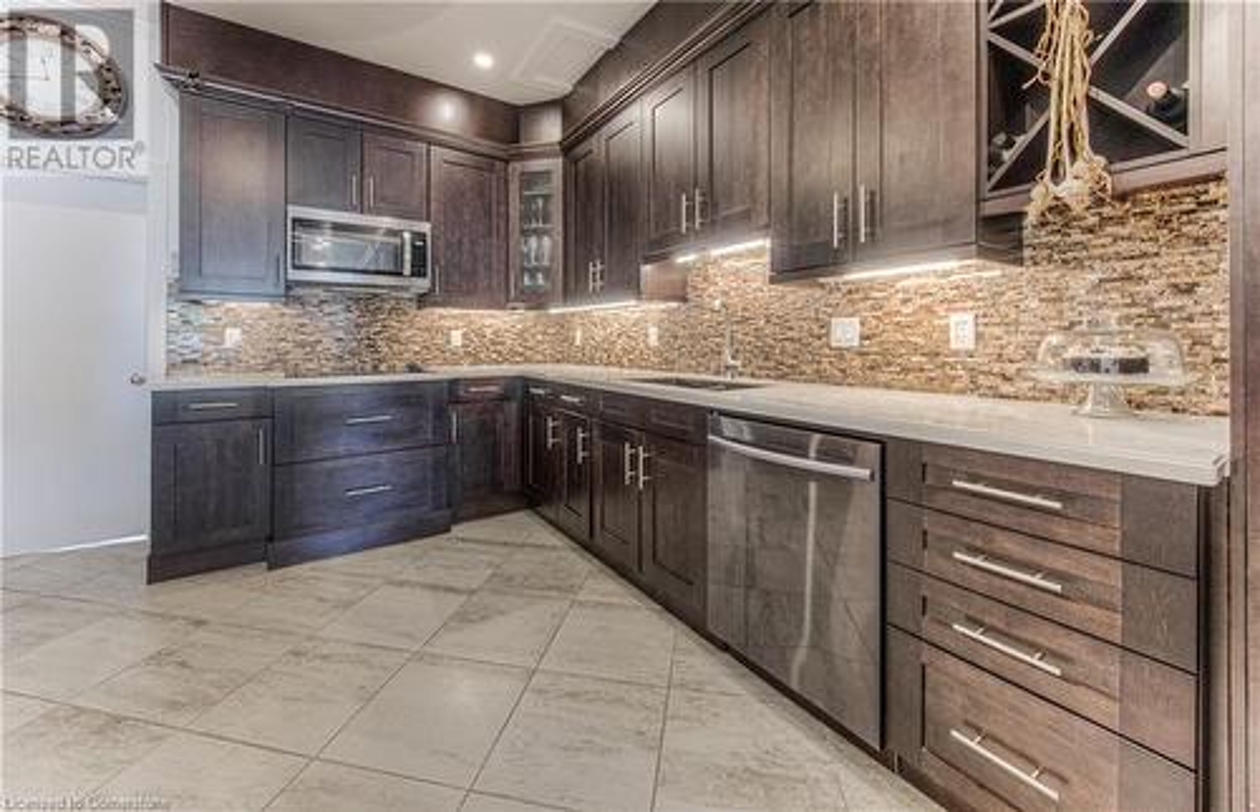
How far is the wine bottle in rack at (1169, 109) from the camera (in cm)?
140.0
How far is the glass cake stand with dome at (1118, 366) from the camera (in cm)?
147.1
